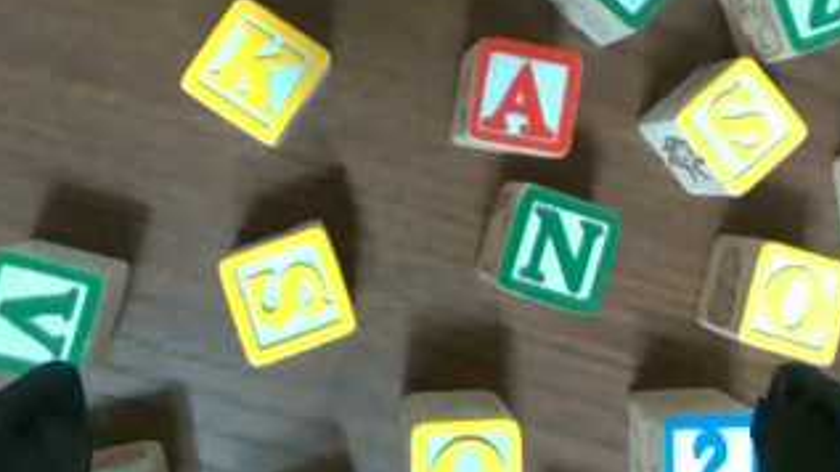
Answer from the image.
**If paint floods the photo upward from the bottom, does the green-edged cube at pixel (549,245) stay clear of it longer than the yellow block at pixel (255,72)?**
no

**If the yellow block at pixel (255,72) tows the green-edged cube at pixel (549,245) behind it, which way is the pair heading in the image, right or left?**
left

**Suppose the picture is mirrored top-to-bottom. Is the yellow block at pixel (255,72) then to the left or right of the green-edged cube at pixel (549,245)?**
left

